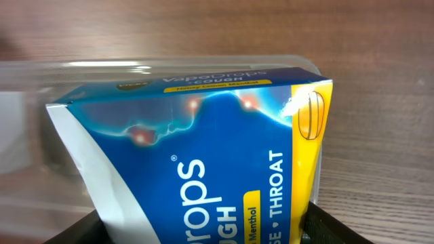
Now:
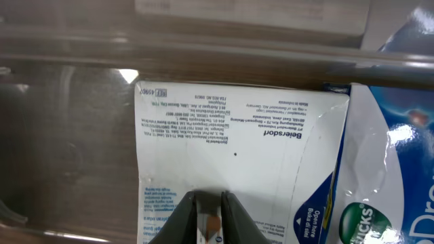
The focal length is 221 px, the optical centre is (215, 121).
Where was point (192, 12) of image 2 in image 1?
[130, 58]
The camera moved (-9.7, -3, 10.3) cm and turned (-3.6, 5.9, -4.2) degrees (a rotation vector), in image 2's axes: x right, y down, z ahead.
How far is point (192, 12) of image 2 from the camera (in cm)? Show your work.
In image 1: (130, 58)
Lens distortion: small
Corrected for the turn = (130, 58) rotated by (3.6, -5.9, 4.2) degrees = (106, 32)
Shift in x = 106 - 192 = -86 px
Pixels from centre = 106 - 215 = -109 px
Depth = (focal length × move right - pixels from centre × move ahead) / shift = (221 × (-9.7) - (-109) × 10.3) / (-86) = (-2143.7 - (-1122.7)) / (-86) = -1021 / (-86) = 11.9 cm
